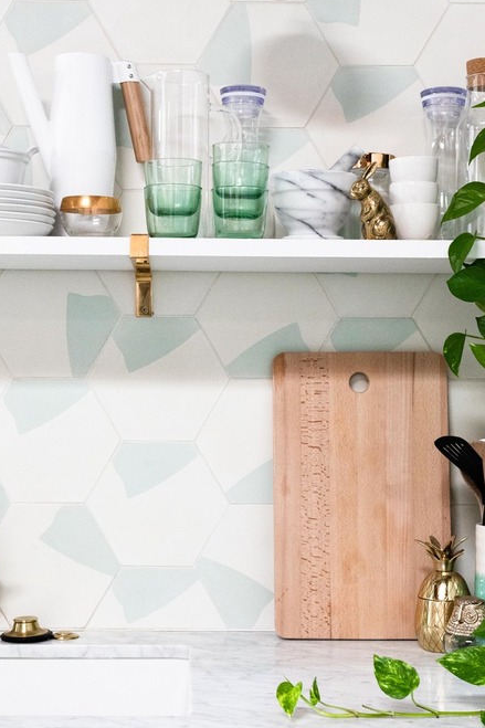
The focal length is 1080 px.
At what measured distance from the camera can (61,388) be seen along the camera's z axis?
1728mm

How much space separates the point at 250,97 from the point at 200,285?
12.1 inches

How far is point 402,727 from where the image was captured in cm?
126

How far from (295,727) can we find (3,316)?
0.82m

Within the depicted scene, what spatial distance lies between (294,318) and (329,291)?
0.24ft

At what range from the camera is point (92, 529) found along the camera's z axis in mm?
1723

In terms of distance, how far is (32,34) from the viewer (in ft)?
5.67

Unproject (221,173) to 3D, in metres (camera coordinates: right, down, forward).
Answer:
(-0.03, -0.28, 1.58)

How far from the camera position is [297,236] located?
1.60 metres

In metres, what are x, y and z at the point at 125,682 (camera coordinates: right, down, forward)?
(-0.18, 0.48, 1.60)

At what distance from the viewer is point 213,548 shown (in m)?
1.74

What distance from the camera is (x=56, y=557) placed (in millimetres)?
1716

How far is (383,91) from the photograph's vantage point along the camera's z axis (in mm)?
1771

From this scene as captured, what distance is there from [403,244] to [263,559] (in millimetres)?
555

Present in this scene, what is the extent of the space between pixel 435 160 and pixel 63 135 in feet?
1.84

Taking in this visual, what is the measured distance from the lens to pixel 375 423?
67.7 inches

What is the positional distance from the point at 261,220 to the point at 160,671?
69cm

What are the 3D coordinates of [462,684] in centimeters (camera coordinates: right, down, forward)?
(29, 42, 144)
